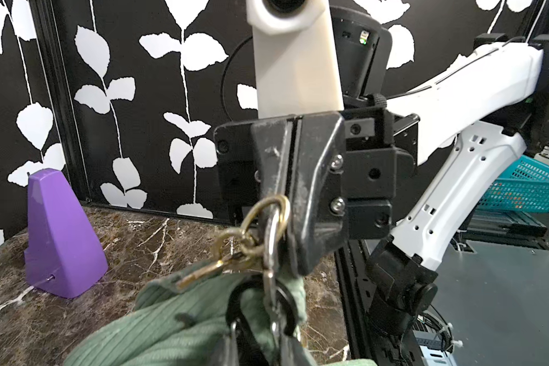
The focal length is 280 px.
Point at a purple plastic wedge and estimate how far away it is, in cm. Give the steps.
Location: (64, 255)
Edge pixels: (28, 191), (80, 294)
Apparent size = √((80 - 28)² + (294 - 191)²) = 115 px
Actual size ≈ 18.4 cm
Depth = focal length × actual size / apparent size = 280 × 18.4 / 115 = 44.8 cm
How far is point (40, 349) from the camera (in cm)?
40.8
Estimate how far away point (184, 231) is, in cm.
67.6
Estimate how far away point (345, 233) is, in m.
0.146
